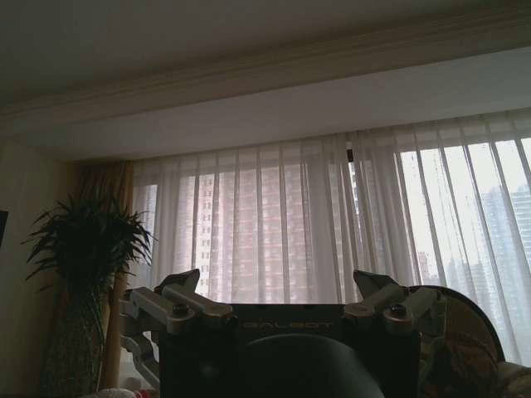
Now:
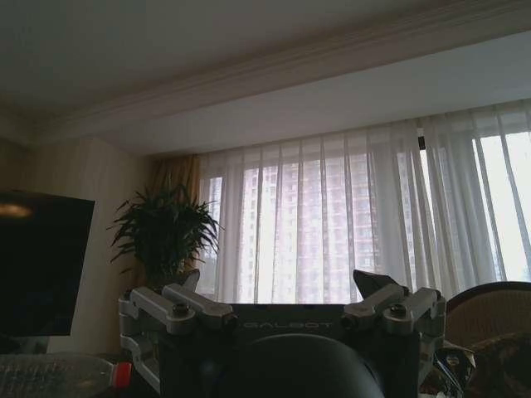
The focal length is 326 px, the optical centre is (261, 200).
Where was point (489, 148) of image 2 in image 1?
[408, 162]
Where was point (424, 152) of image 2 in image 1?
[352, 163]
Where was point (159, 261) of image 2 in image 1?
[84, 276]
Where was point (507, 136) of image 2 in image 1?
[421, 152]
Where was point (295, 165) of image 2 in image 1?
[232, 173]
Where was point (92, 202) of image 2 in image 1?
[5, 213]
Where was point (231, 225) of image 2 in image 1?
[165, 235]
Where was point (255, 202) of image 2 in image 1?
[192, 211]
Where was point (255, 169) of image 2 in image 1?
[192, 177]
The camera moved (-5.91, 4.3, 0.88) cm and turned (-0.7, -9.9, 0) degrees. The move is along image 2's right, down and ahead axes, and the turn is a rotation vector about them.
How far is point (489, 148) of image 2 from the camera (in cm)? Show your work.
In image 1: (408, 162)
Lens distortion: small
Corrected for the turn = (408, 162) rotated by (0.7, 9.9, 0) degrees = (483, 154)
Disparity in x = 483 - 489 = -6 px, too small to triangulate
Depth: about 225.3 cm
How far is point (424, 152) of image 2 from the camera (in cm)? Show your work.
In image 1: (352, 163)
Lens distortion: small
Corrected for the turn = (352, 163) rotated by (0.7, 9.9, 0) degrees = (417, 156)
Disparity in x = 417 - 424 = -7 px, too small to triangulate
Depth: about 244.1 cm
